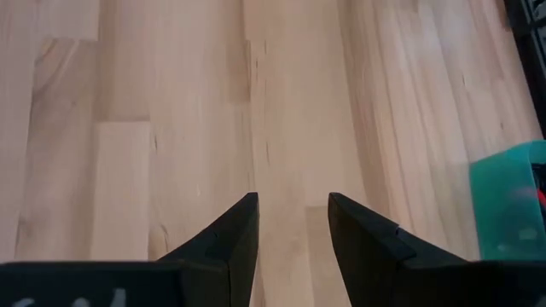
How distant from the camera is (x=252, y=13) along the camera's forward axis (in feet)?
0.99

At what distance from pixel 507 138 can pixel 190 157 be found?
40.3 centimetres

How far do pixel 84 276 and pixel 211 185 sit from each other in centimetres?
22.2

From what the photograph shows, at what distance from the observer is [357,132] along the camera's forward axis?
0.30 m

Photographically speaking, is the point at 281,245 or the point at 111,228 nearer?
the point at 111,228

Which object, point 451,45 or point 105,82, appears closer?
point 105,82

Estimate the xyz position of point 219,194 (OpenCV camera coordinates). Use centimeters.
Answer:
(-4.9, 3.6, 25.4)

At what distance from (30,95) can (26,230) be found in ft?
0.37

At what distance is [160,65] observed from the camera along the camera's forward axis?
0.27 metres

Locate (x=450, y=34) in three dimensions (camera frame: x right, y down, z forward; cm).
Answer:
(24.2, -16.5, 37.4)

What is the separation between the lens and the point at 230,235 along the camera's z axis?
69 mm

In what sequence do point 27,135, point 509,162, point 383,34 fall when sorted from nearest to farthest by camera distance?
point 27,135 < point 509,162 < point 383,34

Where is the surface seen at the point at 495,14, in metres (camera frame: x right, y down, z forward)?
(0.330, -0.210, 0.408)

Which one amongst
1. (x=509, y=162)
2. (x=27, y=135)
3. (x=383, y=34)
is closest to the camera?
(x=27, y=135)

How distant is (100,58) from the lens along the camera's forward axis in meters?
0.25

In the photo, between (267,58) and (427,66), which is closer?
(267,58)

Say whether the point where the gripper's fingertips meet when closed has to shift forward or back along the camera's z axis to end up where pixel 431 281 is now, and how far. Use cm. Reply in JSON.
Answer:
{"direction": "back", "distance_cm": 5.9}

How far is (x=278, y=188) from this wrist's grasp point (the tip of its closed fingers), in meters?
0.16

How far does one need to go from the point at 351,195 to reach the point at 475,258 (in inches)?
6.62

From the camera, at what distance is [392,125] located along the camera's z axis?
1.049 feet

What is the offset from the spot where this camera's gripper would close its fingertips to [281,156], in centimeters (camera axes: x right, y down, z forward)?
(-0.2, -1.7, 16.8)

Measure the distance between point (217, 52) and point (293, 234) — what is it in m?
0.20

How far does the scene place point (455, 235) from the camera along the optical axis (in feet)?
1.02

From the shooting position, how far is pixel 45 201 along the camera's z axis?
21.8cm

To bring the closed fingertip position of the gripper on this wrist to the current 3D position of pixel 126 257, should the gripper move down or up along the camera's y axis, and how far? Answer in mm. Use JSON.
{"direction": "down", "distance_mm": 65}

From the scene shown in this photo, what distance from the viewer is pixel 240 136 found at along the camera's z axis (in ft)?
0.89

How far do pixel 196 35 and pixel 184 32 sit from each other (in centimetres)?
1.2
